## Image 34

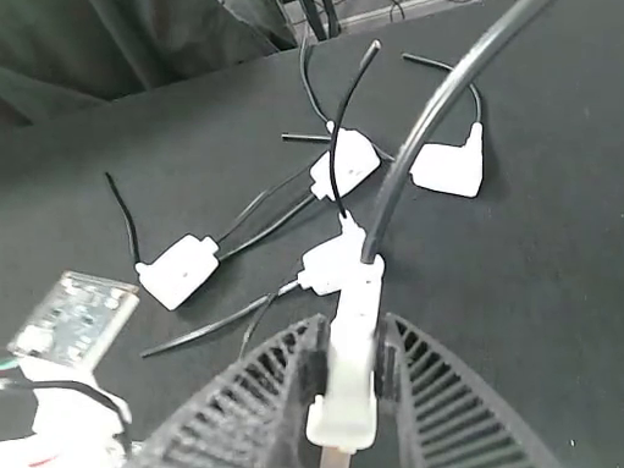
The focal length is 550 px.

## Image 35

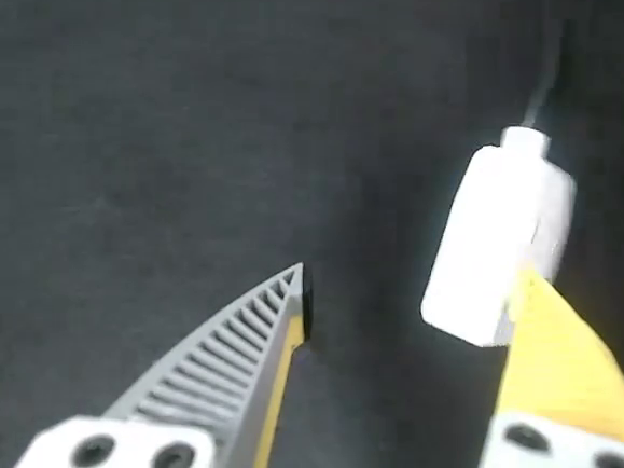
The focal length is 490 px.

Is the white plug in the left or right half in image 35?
right

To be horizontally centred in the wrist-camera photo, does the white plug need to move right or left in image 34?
right

